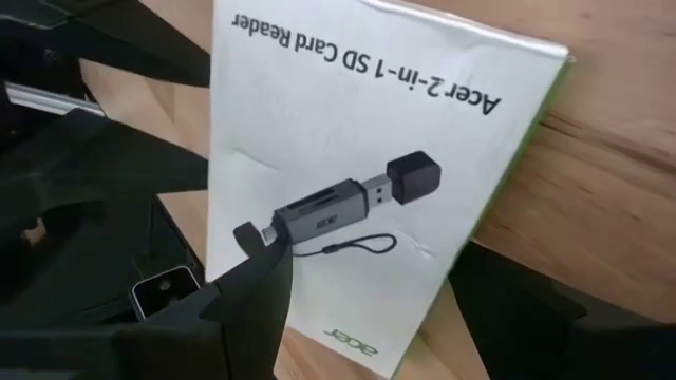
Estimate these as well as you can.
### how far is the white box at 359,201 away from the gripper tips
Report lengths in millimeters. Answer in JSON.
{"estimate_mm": 23}

